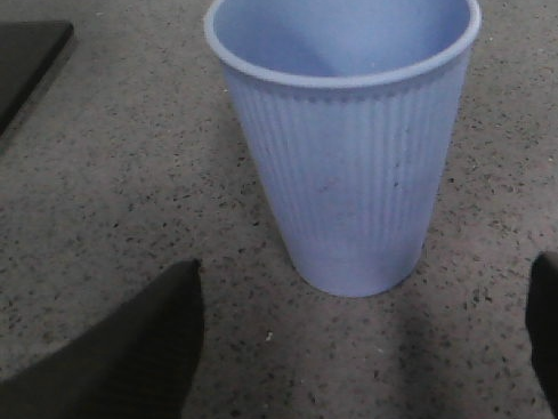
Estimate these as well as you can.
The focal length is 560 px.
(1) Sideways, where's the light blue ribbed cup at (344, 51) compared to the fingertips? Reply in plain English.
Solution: It's 1.1 cm left.
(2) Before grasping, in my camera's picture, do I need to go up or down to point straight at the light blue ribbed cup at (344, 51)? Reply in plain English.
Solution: Go up to aim at the light blue ribbed cup at (344, 51).
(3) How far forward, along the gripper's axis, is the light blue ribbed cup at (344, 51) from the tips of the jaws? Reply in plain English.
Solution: 11.9 cm.
